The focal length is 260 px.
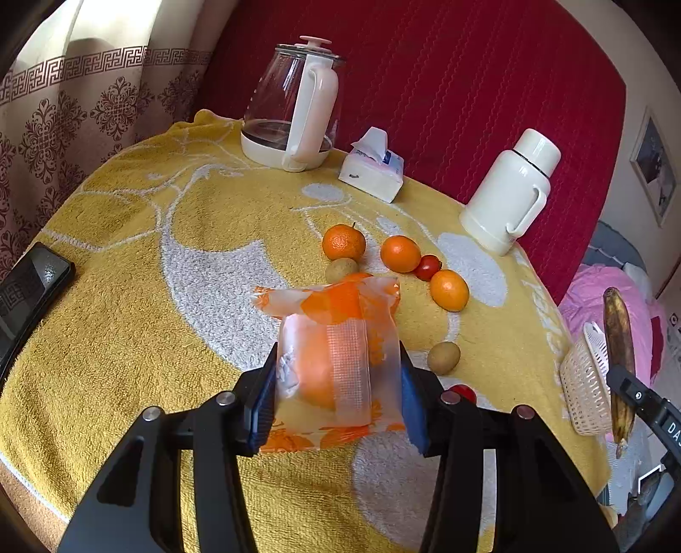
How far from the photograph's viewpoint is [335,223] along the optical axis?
282 millimetres

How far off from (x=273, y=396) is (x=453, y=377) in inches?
6.68

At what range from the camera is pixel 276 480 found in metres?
0.11

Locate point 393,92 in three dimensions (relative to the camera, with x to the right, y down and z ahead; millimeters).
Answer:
(171, -580, 639)

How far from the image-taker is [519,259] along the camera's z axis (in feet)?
1.51

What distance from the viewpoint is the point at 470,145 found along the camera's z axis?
706mm

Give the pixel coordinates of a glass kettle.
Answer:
(298, 101)

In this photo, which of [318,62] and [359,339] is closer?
[359,339]

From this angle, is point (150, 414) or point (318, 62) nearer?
point (150, 414)

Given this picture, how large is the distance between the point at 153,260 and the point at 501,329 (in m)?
0.36

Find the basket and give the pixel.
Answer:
[585,383]

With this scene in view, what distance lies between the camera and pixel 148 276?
0.16m

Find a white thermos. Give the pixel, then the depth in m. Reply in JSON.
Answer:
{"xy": [511, 191], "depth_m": 0.360}

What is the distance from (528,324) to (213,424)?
392mm

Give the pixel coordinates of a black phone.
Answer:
[30,289]

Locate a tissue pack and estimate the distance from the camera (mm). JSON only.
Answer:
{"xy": [372, 168], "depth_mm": 359}

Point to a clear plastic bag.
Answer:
(336, 352)

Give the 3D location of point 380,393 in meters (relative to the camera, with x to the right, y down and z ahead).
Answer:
(0.016, 0.043, 0.093)

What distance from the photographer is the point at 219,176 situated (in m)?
0.27

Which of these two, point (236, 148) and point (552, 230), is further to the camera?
point (552, 230)

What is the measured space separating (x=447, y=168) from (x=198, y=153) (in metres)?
0.73

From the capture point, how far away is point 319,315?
98mm

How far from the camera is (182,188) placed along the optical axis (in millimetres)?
230
